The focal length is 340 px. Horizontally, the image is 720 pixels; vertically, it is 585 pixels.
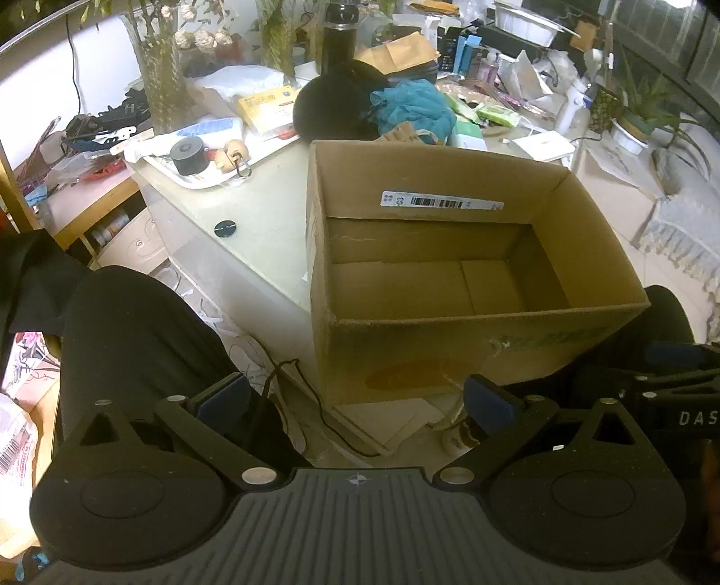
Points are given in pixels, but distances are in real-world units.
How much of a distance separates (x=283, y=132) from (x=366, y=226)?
1.115ft

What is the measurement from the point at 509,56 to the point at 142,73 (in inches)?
39.11

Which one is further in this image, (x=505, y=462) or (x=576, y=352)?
(x=576, y=352)

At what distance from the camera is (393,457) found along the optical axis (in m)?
0.662

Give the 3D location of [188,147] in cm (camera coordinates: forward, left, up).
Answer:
(44.6, 26.8, 24.4)

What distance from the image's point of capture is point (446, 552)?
1.57 inches

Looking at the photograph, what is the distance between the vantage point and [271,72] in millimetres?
547

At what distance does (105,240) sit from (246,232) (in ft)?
1.861

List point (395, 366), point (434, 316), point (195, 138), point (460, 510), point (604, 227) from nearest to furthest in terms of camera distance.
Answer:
1. point (460, 510)
2. point (395, 366)
3. point (604, 227)
4. point (434, 316)
5. point (195, 138)

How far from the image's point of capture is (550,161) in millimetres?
604

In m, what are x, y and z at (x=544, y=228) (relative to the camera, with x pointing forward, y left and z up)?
(0.317, -0.205, 0.078)

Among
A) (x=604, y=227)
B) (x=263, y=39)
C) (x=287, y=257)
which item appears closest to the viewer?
(x=604, y=227)

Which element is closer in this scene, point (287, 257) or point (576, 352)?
point (576, 352)

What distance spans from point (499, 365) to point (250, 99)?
58.7 cm

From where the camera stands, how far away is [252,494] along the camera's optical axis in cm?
5.3

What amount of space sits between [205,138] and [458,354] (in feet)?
1.707

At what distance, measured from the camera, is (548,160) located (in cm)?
58.2

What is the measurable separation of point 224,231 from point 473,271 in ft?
1.063

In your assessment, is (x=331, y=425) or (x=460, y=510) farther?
(x=331, y=425)

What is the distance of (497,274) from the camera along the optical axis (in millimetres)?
393

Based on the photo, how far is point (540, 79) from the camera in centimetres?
65.3

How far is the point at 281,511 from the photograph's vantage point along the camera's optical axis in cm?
4.9

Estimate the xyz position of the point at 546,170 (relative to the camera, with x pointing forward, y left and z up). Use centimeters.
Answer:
(27.1, -18.8, 12.7)
